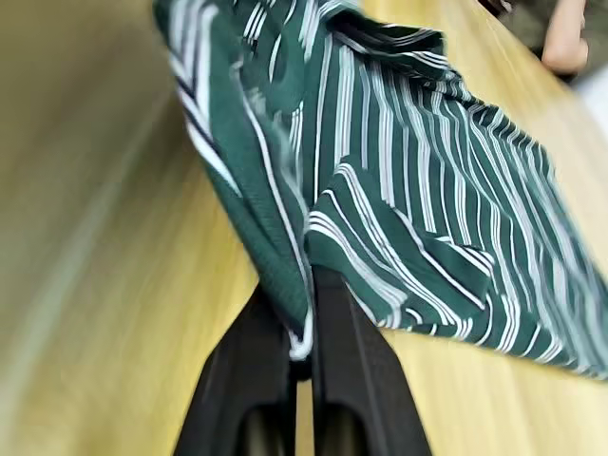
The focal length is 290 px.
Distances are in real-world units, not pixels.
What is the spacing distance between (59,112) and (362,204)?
146 millimetres

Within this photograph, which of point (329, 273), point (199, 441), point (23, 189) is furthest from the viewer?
point (23, 189)

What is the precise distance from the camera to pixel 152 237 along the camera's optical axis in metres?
0.118

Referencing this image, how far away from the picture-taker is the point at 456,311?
15.9 centimetres

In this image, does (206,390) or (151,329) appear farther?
(151,329)

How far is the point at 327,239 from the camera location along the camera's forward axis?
0.135m

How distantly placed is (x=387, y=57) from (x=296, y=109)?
0.147 meters

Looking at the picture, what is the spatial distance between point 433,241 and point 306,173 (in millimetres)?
89

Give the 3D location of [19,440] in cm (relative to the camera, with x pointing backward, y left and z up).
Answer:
(-7.6, 7.8, -5.3)

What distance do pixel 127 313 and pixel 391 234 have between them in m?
0.130

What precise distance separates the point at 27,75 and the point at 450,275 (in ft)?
0.751

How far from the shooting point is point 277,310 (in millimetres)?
66

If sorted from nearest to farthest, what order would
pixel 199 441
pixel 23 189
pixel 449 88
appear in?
pixel 199 441 < pixel 23 189 < pixel 449 88

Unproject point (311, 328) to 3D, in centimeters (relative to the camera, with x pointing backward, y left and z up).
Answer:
(-6.6, -0.1, -1.9)

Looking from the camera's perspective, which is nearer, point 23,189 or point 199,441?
point 199,441

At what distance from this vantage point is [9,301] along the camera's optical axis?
0.088 m

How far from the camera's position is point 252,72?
0.528ft

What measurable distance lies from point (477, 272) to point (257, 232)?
16.2 cm

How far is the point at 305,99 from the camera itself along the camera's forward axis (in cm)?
18.4

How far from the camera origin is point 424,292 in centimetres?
15.5

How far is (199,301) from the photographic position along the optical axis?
0.118 metres

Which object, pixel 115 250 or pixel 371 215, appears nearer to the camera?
pixel 115 250

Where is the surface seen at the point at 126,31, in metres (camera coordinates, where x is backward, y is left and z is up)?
(-0.151, 0.094, 0.113)
